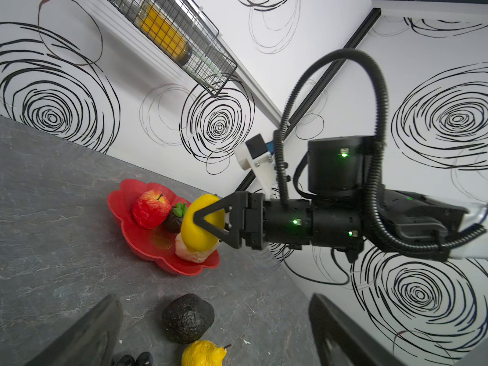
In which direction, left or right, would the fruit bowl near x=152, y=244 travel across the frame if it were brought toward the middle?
right

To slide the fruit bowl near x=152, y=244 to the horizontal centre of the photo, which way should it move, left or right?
right

